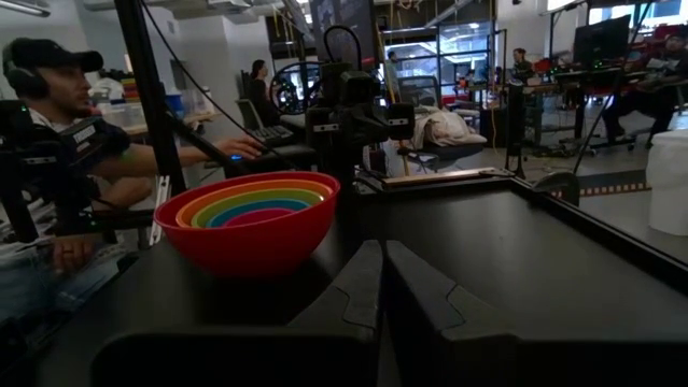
Estimate how far from the lens the spot at (443, 120) is. [cm] No need to be exact. I'd say 269 centimeters.
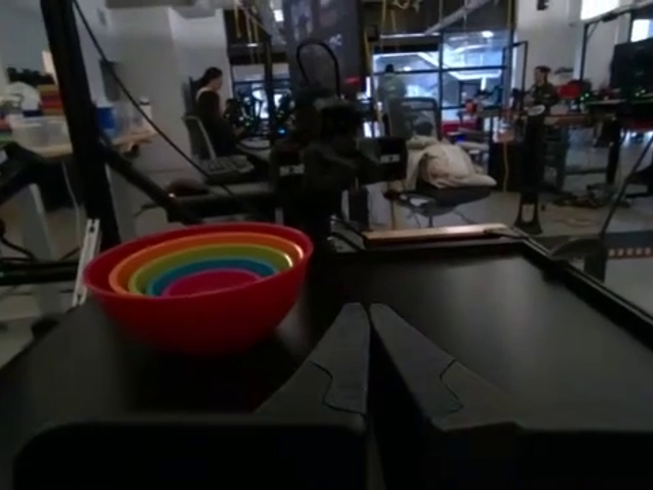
Estimate how far from the lens the spot at (6, 404) is. [cm] No need to be exact. I'd say 44 centimeters.
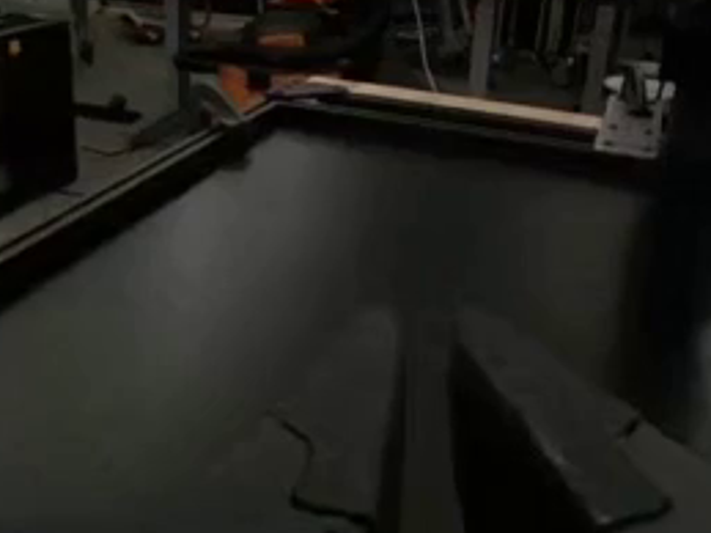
Estimate how far from the lens the spot at (352, 361) is. [cm] No need to be exact. I'd say 9 centimeters.
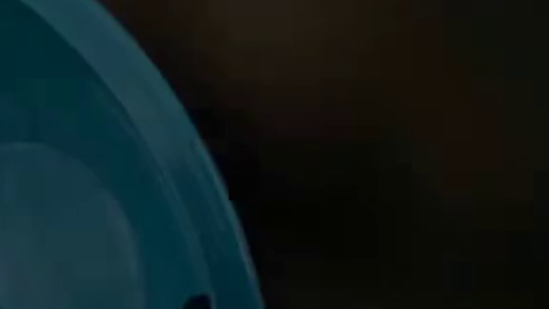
Estimate how far from the lens the spot at (6, 132) is. [cm] No need to be exact. I'd say 13 centimeters.
